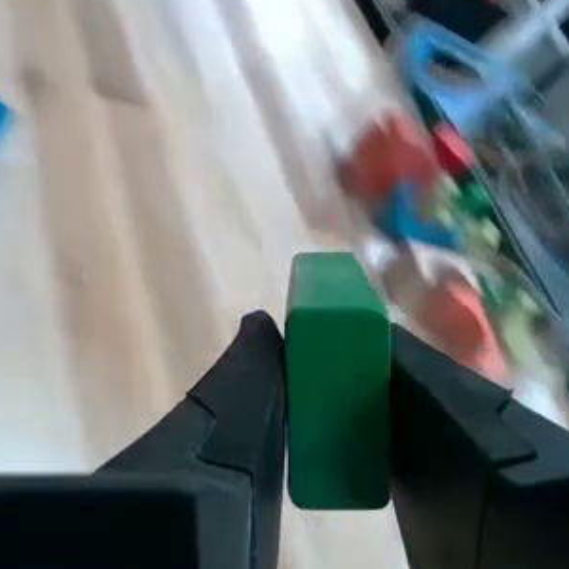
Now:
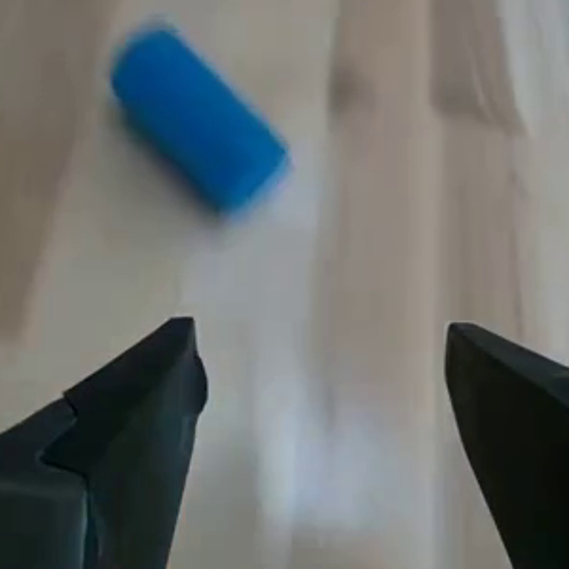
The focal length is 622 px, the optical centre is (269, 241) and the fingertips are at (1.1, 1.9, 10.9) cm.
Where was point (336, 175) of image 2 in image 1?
[39, 135]
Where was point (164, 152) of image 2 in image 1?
out of view
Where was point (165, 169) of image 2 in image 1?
out of view
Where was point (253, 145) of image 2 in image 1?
out of view
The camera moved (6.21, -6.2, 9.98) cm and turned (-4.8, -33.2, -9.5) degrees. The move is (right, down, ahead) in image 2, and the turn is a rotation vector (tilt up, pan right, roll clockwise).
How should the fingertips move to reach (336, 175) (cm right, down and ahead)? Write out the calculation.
Match in image 1: (39, 135)
Lens distortion: small
Without the rotation = (39, 135) rotated by (4.8, 33.2, 9.5) degrees = (434, 77)
Disparity in x = 434 - 336 = 98 px
Pixels from centre = 434 - 269 = 165 px
Depth = (focal length * move right - pixels from centre * move ahead) / disparity = (622 * 6.21 - 165 * 9.98) / 98 = (3862.62 - 1646.7) / 98 = 2215.92 / 98 = 22.6 cm
Right of the camera = (x - centre x) * depth / focal length = (336 - 269) * 22.6 / 622 = 2.4 cm
Down from the camera = (y - centre y) * depth / focal length = (175 - 241) * 22.6 / 622 = -2.4 cm
Offset = (right, down, depth) - fingertips = (2.4, -2.4, 22.6) - (1.1, 1.9, 10.9) = (1.3, -4.3, 11.7) cm
Between the fingers? no
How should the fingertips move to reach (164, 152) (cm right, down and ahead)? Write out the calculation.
Match in image 1: out of view, so can't triangulate
Estimated depth ≈ 20.4 cm
Right of the camera = (x - centre x) * depth / focal length = (164 - 269) * 20.4 / 622 = -3.4 cm
Down from the camera = (y - centre y) * depth / focal length = (152 - 241) * 20.4 / 622 = -2.9 cm
Offset = (right, down, depth) - fingertips = (-3.4, -2.9, 20.4) - (1.1, 1.9, 10.9) = (-4.5, -4.8, 9.5) cm
Between the fingers? no
